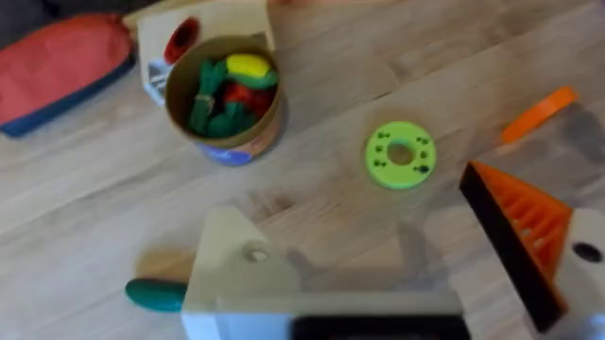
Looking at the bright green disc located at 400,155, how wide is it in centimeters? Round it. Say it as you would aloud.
nine centimetres

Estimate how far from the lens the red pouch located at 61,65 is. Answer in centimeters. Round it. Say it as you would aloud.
forty-eight centimetres

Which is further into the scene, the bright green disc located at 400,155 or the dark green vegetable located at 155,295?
the bright green disc

